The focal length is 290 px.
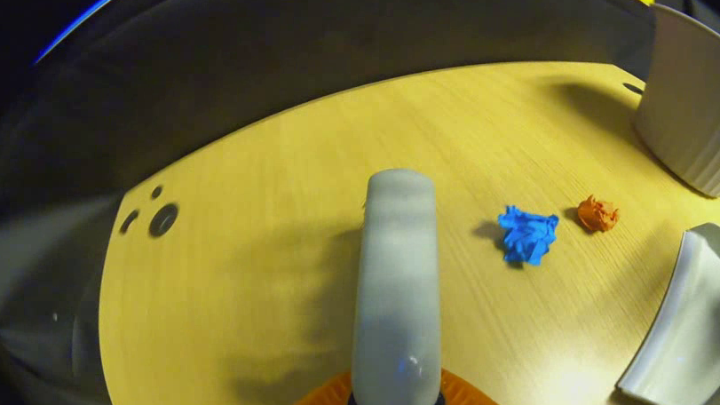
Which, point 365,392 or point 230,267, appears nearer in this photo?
point 365,392

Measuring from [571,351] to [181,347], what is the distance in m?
0.305

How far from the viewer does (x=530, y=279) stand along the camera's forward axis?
163 millimetres

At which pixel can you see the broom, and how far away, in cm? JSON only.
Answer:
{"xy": [395, 290], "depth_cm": 10.9}

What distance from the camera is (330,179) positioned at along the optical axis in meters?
0.260

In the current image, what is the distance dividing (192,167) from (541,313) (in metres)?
0.425

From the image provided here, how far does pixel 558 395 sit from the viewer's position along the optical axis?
10.4cm

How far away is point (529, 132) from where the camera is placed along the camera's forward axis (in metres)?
0.256

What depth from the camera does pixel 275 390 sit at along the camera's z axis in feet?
0.489

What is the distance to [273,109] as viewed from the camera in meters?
0.364

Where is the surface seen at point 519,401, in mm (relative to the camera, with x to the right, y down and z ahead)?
(95, 134, 111)

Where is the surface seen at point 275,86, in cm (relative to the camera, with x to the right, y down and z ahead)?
(-11.2, -17.4, 33.3)

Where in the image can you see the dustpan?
(713, 335)

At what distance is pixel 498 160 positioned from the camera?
238 millimetres

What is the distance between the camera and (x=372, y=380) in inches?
3.38

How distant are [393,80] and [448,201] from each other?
0.256 m

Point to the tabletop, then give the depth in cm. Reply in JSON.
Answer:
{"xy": [251, 290], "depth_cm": 20.4}

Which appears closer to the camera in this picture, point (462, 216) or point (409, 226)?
point (409, 226)

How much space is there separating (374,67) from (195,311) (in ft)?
1.263
